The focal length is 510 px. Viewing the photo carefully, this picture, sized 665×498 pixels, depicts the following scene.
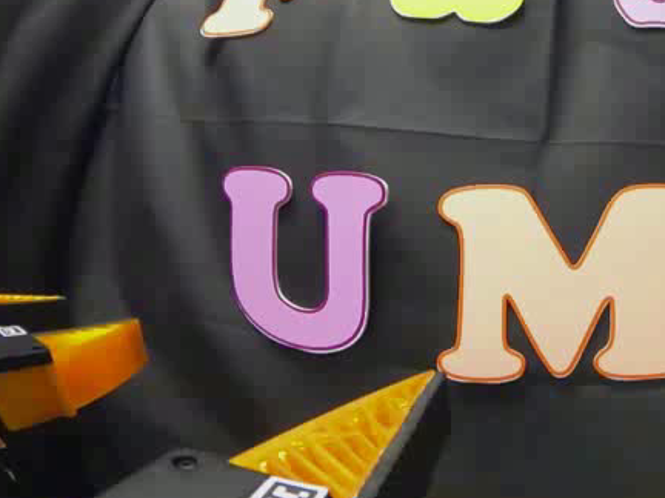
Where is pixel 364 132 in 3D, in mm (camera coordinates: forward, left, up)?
(724, -44, 194)

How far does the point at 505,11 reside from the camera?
26.13 inches

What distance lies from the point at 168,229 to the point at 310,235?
0.792 feet

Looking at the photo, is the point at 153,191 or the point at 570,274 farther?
the point at 153,191

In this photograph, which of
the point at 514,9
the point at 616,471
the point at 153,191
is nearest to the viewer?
the point at 616,471

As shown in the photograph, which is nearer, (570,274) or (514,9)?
(570,274)

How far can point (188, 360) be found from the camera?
2.569ft

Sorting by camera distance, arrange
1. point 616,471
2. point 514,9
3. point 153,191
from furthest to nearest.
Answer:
point 153,191
point 514,9
point 616,471

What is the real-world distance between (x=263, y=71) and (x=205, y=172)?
20.6 centimetres

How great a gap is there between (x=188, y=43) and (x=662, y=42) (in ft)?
2.75

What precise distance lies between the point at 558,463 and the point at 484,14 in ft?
2.57

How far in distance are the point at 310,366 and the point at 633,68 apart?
2.378 ft

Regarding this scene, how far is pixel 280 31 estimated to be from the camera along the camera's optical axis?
2.573ft

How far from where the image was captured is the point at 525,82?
0.65 metres

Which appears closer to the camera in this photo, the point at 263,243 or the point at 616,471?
the point at 616,471

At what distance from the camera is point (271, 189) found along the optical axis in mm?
746

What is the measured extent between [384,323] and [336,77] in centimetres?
42.7

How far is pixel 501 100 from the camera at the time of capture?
2.156ft

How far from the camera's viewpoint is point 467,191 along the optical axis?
2.132 feet

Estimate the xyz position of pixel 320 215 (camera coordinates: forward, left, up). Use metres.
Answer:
(0.733, 0.017, 0.053)

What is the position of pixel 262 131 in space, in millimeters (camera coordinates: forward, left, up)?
(762, 119, 196)

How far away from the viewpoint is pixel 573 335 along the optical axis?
0.57 m

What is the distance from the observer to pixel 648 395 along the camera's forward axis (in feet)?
1.72
